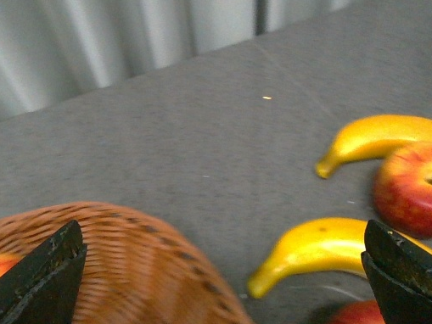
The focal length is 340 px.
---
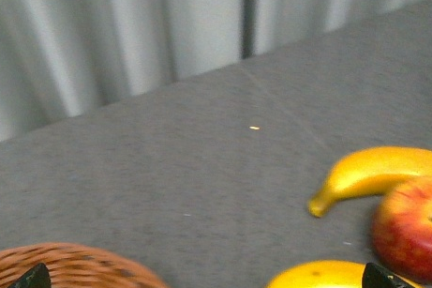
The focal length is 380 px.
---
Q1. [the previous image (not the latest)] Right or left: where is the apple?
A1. Right

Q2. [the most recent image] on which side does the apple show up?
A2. Right

